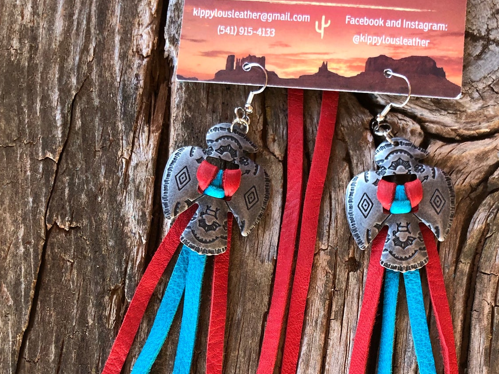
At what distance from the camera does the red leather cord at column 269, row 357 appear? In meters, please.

I'd estimate 0.235 meters.

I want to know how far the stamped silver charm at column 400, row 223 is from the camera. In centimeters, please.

Its depth is about 23.5 centimeters.

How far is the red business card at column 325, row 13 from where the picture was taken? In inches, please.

The depth is 9.4 inches.

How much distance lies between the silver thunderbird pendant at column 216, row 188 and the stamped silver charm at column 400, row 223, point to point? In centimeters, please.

The distance is about 5.8 centimeters.

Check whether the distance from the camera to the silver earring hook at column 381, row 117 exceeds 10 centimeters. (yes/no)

yes

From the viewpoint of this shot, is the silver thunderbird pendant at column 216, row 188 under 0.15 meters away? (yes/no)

no

